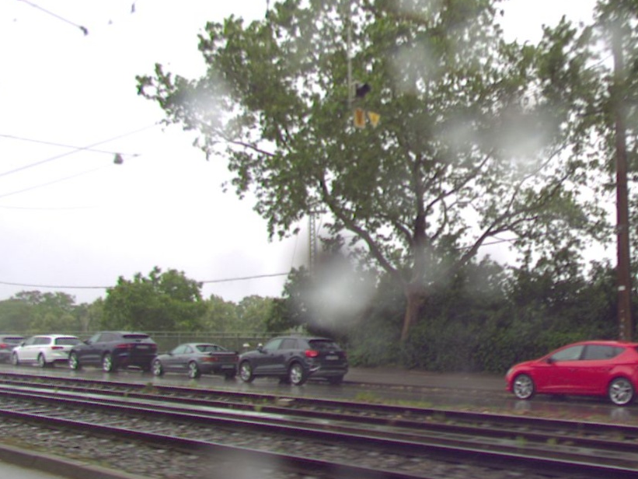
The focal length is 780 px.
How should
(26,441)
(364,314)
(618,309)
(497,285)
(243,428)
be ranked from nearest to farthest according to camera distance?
(26,441)
(243,428)
(618,309)
(497,285)
(364,314)

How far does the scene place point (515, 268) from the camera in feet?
98.5

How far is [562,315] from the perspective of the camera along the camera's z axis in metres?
26.0

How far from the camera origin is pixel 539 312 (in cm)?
2642

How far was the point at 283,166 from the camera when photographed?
25211 mm

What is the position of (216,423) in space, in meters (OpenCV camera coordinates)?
(-1.45, 2.58, 11.45)

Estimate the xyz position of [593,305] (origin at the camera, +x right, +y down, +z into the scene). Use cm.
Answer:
(1006, 230, 2722)

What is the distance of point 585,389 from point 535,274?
411 inches

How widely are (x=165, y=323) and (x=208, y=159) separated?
24.6 meters

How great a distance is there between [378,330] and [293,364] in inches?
293

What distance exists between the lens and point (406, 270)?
3708 cm

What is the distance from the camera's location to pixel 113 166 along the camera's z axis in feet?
101

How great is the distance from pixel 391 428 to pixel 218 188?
21597 mm

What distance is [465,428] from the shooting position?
36.2 ft

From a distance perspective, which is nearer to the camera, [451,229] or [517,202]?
[517,202]

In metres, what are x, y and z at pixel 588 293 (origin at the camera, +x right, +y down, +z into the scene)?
(9.75, 1.85, 26.91)

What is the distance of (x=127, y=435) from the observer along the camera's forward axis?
33.6 ft

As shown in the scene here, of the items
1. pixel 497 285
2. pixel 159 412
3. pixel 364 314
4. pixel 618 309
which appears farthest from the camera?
pixel 364 314

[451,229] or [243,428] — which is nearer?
[243,428]

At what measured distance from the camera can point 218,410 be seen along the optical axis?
14.0 m

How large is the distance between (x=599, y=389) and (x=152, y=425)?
31.7 feet

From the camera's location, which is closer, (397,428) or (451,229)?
(397,428)

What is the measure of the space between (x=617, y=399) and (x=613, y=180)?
14.0 meters
